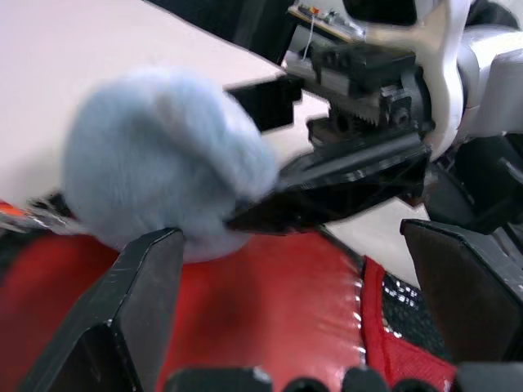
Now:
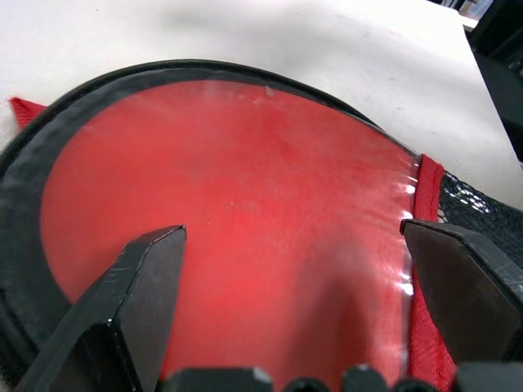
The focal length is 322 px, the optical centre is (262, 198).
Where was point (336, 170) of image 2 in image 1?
[295, 279]
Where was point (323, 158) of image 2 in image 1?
[284, 267]
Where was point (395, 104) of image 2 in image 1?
hidden
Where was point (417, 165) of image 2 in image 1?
[361, 268]
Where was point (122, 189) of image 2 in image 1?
hidden
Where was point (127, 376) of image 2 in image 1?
on the gripper
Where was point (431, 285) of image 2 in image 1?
on the gripper
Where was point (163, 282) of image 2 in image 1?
on the gripper
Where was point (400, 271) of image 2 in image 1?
hidden
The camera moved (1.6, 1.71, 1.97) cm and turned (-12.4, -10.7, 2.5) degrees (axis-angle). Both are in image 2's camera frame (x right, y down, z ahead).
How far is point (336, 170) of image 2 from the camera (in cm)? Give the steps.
Match in image 1: (295, 279)
Lens distortion: small
With the camera's turn undone = (295, 279) rotated by (12.4, 10.7, -2.5) degrees = (358, 206)
Disparity in y = 206 - 170 = 36 px
Pixels from centre = 206 - 198 = 8 px
Depth = (focal length * move down - pixels from centre * move ahead) / disparity = (322 * 1.71 - 8 * 1.97) / 36 = (550.62 - 15.76) / 36 = 534.86 / 36 = 14.9 cm
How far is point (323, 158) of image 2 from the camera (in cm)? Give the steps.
Match in image 1: (284, 267)
Lens distortion: small
With the camera's turn undone = (284, 267) rotated by (12.4, 10.7, -2.5) degrees = (346, 195)
Disparity in y = 195 - 158 = 37 px
Pixels from centre = 195 - 198 = -3 px
Depth = (focal length * move down - pixels from centre * move ahead) / disparity = (322 * 1.71 - (-3) * 1.97) / 37 = (550.62 - (-5.91)) / 37 = 556.53 / 37 = 15.0 cm
